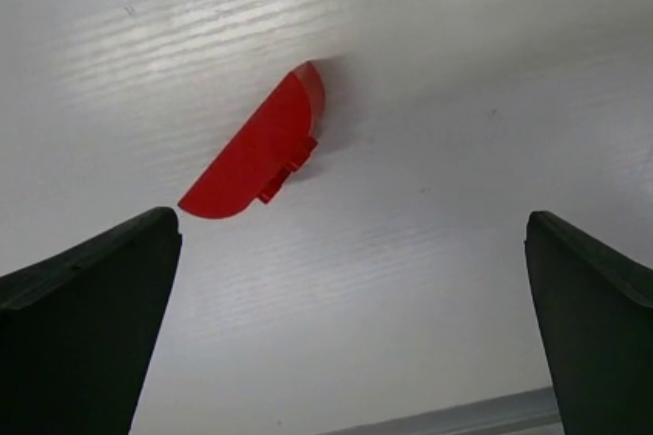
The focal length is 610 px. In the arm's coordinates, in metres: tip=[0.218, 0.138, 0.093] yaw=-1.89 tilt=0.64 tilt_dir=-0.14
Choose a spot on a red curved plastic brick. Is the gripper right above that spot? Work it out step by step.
Red curved plastic brick: pixel (275, 142)
Spot straight below the gripper: (388, 145)
Offset right in the picture ≈ -0.034 m
Offset up in the picture ≈ 0.007 m
Picture right, in the arm's axes = (cos(yaw), sin(yaw)) = (cos(-1.89), sin(-1.89)) = (-0.314, -0.949)
Picture up, in the arm's axes = (-sin(yaw), cos(yaw)) = (0.949, -0.314)
Move = offset right × picture right + offset up × picture up = -0.034 × (-0.314, -0.949) + 0.007 × (0.949, -0.314) = (0.017, 0.030) m
Goal = tip + move = (0.218, 0.138) + (0.017, 0.030) = (0.235, 0.168) m
Length of the move = √(0.017² + 0.030²) = 0.034 m
Lined up (within 0.02 m)? 0.034 ≥ 0.02, so no
